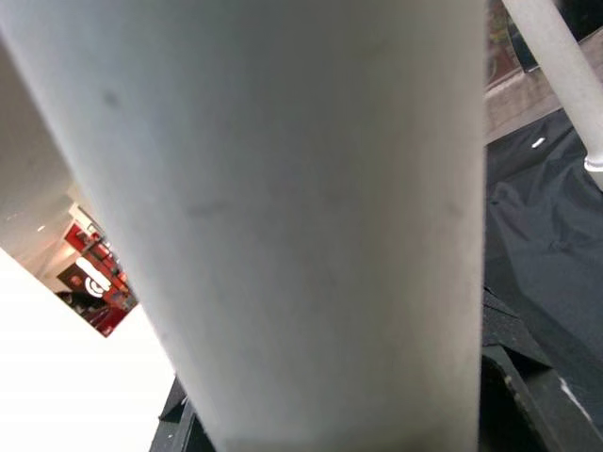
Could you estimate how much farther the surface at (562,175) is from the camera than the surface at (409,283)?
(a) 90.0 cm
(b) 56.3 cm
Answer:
(b)
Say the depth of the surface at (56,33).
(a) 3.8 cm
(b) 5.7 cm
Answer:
(a)
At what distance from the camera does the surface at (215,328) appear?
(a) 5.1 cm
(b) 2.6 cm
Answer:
(a)
